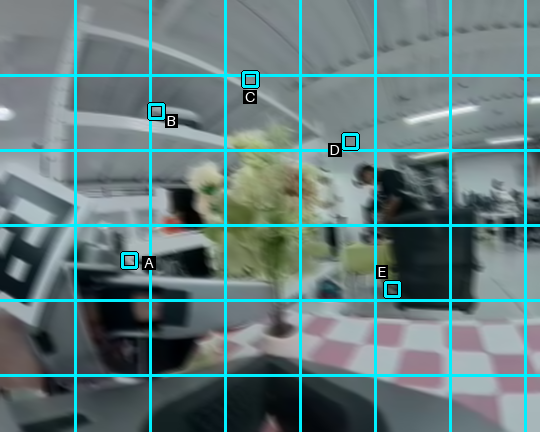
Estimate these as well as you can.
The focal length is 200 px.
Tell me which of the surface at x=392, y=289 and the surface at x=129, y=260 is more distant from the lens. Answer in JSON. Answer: {"answer": "surface at x=392, y=289"}
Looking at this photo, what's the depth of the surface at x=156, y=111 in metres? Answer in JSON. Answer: {"answer_m": 0.87}
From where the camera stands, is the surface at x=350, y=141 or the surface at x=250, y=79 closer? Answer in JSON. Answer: {"answer": "surface at x=250, y=79"}
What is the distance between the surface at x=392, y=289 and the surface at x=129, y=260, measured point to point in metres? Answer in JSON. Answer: {"answer_m": 2.62}
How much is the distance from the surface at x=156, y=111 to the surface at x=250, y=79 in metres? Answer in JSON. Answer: {"answer_m": 1.76}
